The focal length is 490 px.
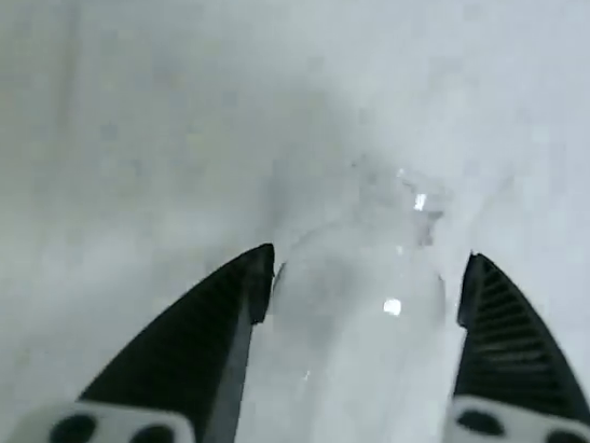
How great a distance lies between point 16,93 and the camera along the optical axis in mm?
151

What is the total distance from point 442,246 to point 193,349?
0.335ft

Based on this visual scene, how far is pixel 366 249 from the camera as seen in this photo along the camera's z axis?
16.2cm

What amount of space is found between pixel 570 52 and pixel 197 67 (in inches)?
4.89

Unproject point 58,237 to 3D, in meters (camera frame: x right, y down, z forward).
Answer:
(-0.075, 0.005, 0.159)

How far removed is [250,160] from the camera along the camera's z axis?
16.0cm

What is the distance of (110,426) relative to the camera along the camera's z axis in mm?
75

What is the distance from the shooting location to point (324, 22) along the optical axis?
15.4cm

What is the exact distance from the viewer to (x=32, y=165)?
155 millimetres

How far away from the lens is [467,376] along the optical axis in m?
0.089

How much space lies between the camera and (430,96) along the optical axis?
0.161m

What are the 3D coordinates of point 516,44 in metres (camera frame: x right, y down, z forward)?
(0.074, -0.059, 0.159)

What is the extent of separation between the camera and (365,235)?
0.162 meters

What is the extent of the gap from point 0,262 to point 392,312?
0.127 meters

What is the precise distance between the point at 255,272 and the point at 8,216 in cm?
8.5

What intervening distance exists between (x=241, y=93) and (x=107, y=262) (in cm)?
7.0

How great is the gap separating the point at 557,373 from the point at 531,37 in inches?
4.63

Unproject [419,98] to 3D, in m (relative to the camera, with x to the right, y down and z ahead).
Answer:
(0.042, -0.041, 0.161)
